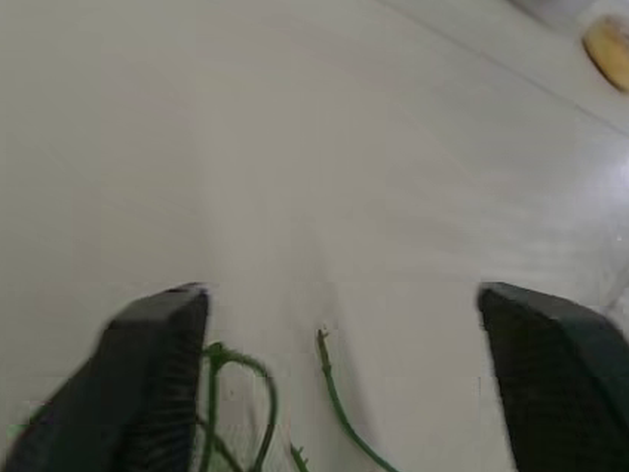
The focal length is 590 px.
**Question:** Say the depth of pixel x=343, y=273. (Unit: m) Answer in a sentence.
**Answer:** Relative to the camera, pixel x=343, y=273 sits at a depth of 0.178 m.

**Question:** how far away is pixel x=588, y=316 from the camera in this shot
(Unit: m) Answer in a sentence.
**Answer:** The estimated depth of pixel x=588, y=316 from the camera is 0.077 m.

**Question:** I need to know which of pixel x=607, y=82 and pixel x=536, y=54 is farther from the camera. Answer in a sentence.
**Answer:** Measured from the camera, the farther of pixel x=607, y=82 and pixel x=536, y=54 is pixel x=607, y=82.

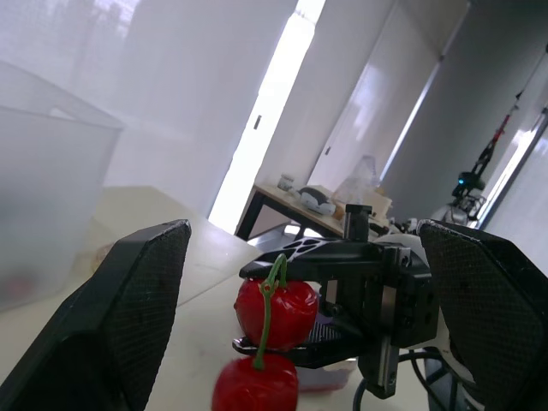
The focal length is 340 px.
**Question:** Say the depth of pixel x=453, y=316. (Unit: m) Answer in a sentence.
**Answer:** Relative to the camera, pixel x=453, y=316 sits at a depth of 0.082 m.

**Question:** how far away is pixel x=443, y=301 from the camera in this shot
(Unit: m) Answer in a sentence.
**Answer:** The estimated depth of pixel x=443, y=301 from the camera is 0.087 m.

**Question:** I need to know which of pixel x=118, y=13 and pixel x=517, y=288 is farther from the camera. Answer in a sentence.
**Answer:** Measured from the camera, the farther of pixel x=118, y=13 and pixel x=517, y=288 is pixel x=118, y=13.

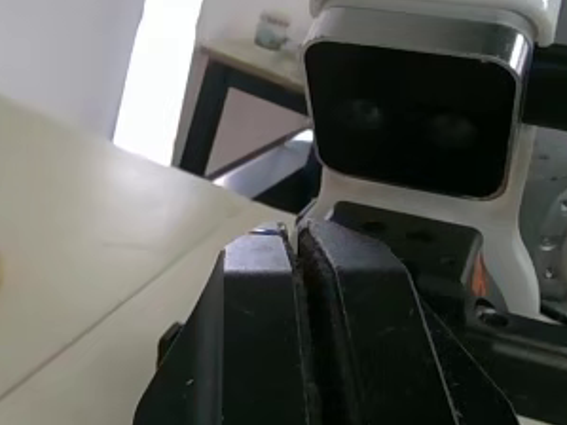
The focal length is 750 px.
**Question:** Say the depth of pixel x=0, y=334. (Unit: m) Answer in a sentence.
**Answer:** Relative to the camera, pixel x=0, y=334 sits at a depth of 0.477 m.

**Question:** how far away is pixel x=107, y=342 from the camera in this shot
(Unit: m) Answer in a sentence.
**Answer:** The estimated depth of pixel x=107, y=342 from the camera is 0.505 m.

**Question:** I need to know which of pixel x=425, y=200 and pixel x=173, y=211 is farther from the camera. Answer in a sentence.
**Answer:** Measured from the camera, the farther of pixel x=425, y=200 and pixel x=173, y=211 is pixel x=173, y=211.

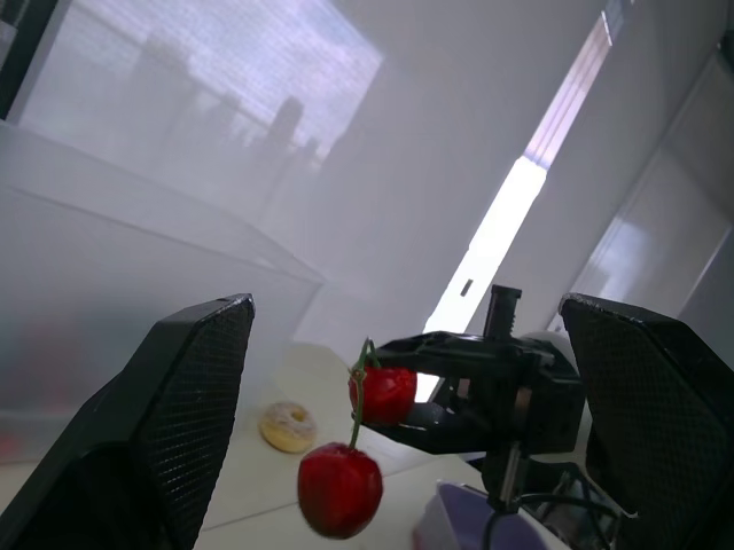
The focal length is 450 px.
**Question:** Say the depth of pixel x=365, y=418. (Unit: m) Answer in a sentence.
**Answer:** Relative to the camera, pixel x=365, y=418 sits at a depth of 0.189 m.

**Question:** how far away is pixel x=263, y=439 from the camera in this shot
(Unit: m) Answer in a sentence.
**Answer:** The estimated depth of pixel x=263, y=439 from the camera is 0.563 m.

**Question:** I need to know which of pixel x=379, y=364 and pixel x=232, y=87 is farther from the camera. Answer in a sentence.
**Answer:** Measured from the camera, the farther of pixel x=379, y=364 and pixel x=232, y=87 is pixel x=232, y=87.

